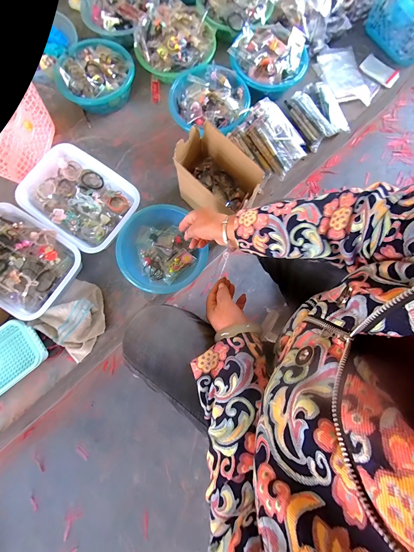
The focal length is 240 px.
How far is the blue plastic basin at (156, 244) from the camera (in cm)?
63.9
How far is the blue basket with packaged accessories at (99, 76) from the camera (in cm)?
72.6
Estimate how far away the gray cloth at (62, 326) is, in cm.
62.0
